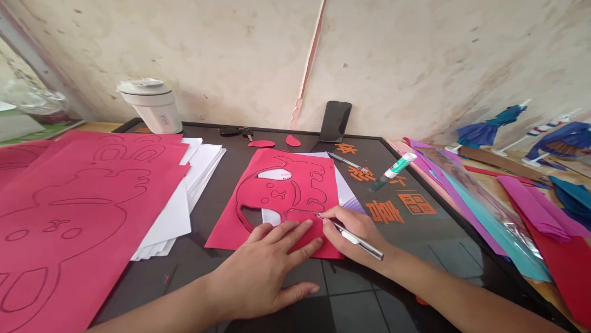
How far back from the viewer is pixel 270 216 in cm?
30.4

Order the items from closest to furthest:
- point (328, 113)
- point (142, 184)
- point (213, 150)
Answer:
point (142, 184), point (213, 150), point (328, 113)

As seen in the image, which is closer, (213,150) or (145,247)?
(145,247)

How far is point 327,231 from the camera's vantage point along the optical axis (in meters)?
0.258

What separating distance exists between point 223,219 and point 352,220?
0.206 meters

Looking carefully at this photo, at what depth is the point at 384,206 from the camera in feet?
1.199

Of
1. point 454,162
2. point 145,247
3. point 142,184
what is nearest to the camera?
point 145,247

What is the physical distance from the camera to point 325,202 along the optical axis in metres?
0.343

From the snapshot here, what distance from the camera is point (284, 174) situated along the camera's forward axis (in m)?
0.391

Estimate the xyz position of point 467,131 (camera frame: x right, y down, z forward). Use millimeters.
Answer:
(615, -168, 582)

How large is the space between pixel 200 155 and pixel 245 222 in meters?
0.235

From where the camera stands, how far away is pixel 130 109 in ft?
1.513

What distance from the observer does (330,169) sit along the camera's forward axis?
0.425 metres

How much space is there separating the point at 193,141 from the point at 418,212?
567mm

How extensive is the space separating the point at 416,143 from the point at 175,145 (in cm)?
78.1

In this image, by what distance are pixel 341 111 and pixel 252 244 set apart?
1.549 ft

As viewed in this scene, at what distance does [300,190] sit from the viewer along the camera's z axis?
0.360 m

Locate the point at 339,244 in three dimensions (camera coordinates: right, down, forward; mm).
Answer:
(62, 144, 244)

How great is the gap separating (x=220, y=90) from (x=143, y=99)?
0.164m

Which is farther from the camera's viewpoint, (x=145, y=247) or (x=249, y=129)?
(x=249, y=129)

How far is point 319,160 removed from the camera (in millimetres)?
447

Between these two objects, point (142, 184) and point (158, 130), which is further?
point (158, 130)

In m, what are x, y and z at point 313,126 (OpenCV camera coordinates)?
(0.060, -0.180, 0.560)
